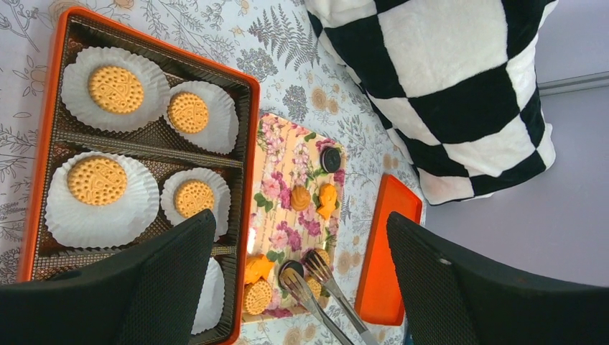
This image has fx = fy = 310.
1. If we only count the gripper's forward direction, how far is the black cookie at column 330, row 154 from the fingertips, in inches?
12.0
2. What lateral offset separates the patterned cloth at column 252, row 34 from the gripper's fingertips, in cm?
left: 7.7
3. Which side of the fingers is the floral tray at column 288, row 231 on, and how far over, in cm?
left: 2.6
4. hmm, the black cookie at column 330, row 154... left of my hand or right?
right
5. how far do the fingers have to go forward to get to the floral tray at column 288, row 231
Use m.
0.165
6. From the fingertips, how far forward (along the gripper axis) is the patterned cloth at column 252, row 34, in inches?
14.4
